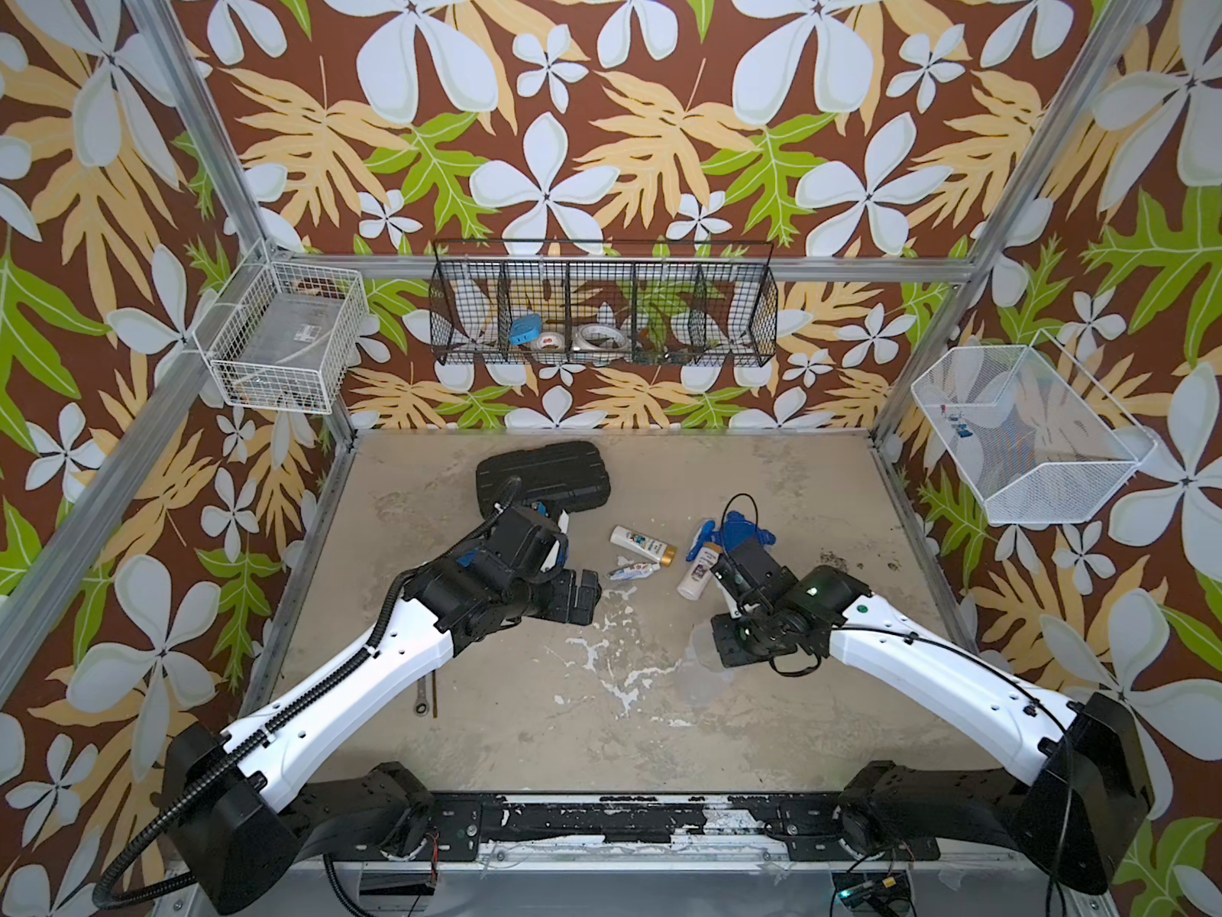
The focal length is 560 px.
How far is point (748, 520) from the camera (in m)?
1.080
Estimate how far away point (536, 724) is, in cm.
84.8
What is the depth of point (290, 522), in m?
1.060
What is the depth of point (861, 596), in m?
0.555
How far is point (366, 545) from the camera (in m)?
1.053
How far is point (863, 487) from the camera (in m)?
1.150
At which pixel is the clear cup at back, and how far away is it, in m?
(678, 472), 1.149 m
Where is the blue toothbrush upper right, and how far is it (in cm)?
(706, 534), 105.6 cm
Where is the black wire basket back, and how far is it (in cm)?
(657, 303), 99.3 cm
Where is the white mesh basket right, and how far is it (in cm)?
(1040, 442), 82.4 cm
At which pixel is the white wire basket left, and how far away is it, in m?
(286, 336), 0.871 m
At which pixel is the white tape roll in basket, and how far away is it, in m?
(596, 333), 1.003 m
